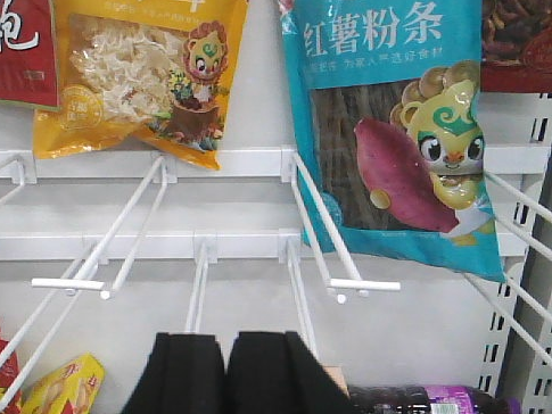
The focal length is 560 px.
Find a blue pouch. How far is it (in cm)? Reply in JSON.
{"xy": [381, 41], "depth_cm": 46.8}
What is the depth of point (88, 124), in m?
0.516
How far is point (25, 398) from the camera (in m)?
0.714
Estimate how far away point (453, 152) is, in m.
0.472
